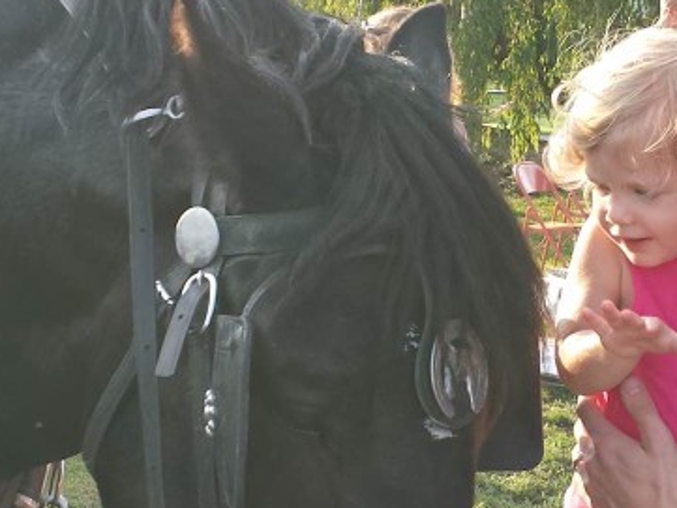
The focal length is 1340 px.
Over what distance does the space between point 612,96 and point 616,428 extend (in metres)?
0.42

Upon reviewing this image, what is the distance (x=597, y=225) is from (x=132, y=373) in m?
0.66

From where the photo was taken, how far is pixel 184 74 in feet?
5.04

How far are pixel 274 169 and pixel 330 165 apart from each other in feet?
0.21

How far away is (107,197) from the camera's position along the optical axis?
1.54m

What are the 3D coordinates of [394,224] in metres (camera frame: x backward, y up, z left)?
(-1.43, 0.03, -0.06)

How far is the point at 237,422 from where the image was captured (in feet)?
4.66

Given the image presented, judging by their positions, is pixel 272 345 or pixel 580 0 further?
pixel 580 0

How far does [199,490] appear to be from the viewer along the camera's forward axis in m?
1.48

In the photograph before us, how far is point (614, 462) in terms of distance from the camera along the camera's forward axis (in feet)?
5.06

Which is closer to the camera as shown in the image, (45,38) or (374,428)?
(374,428)

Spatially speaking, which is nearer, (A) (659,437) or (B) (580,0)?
(A) (659,437)

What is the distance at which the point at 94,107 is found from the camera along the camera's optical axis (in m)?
1.56

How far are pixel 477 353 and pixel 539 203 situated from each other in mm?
11145

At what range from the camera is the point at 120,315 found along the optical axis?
1548mm

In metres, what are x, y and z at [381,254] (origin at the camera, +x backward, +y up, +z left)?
(-1.43, 0.00, -0.05)

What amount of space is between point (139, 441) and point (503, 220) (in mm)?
482

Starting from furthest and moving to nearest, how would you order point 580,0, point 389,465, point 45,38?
point 580,0, point 45,38, point 389,465

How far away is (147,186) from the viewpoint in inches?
59.1

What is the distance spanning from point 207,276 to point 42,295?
270 mm

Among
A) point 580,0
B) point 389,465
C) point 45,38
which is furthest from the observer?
point 580,0

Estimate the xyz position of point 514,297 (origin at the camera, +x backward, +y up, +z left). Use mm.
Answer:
(-1440, -47, -191)

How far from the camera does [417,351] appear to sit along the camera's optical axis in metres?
1.40
